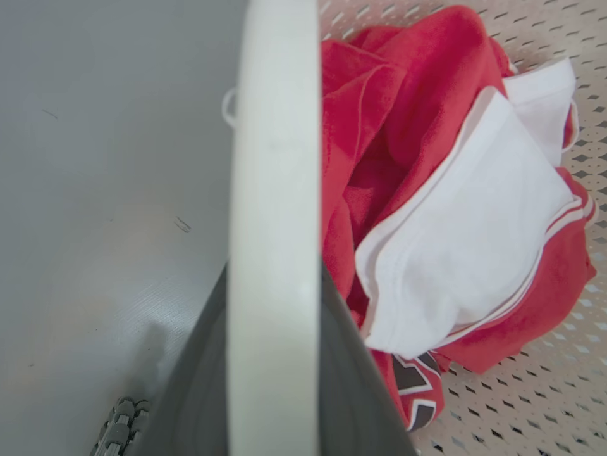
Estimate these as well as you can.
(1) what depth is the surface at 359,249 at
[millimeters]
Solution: 122
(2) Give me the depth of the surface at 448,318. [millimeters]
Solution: 141
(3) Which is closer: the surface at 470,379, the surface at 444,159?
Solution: surface at 444,159
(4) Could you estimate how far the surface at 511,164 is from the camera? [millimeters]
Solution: 141
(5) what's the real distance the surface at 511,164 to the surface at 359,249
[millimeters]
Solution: 79
